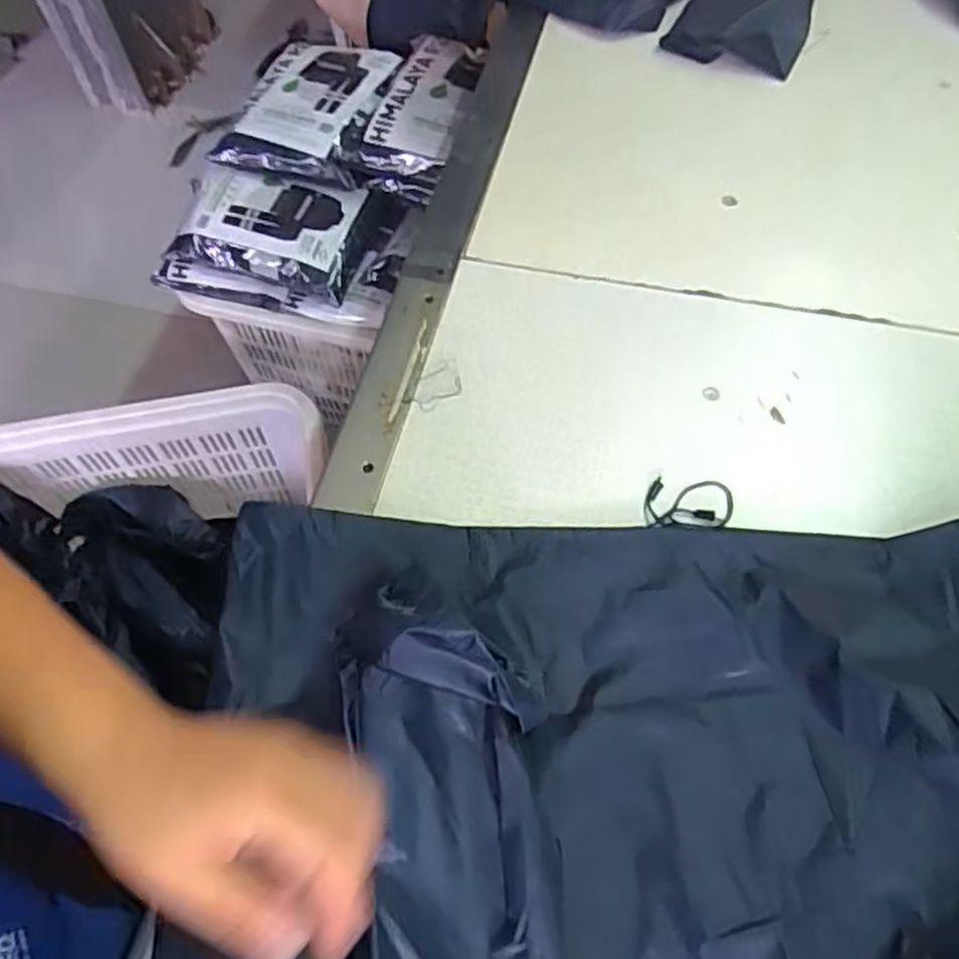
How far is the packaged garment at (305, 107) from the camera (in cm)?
127.4
